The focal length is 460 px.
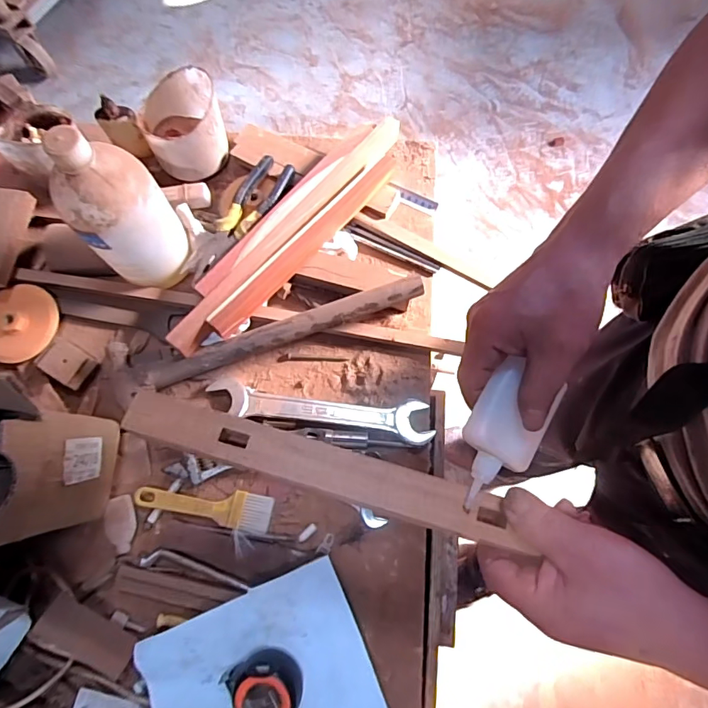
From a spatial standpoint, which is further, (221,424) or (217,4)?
(217,4)

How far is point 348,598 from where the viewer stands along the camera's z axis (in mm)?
466

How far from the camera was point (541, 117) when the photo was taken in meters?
1.501

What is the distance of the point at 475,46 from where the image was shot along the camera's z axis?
158.0 centimetres

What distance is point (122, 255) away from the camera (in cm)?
49.4

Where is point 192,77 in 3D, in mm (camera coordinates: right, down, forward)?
(-197, -336, 565)

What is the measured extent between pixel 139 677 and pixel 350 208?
0.545 meters

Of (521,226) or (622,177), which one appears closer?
(622,177)

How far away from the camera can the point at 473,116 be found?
4.926 ft

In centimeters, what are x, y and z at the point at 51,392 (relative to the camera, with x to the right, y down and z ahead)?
(-34.6, 4.4, 53.1)

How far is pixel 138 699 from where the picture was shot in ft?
1.451

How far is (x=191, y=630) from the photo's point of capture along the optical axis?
444 millimetres

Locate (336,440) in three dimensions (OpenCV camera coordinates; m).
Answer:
(-0.020, 0.096, 0.515)

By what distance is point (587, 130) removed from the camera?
58.33 inches

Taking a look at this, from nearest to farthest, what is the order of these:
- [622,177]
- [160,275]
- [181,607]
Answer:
[622,177] < [181,607] < [160,275]

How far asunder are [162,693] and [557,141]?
1.649 m

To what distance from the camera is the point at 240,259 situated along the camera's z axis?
52.5cm

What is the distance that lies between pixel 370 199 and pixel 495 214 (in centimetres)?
92.2

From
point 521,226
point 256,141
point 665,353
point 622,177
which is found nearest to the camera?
point 622,177

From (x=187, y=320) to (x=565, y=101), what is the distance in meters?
1.556

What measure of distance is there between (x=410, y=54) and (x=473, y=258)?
0.787 meters

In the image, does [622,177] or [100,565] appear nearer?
[622,177]

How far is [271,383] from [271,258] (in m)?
0.145
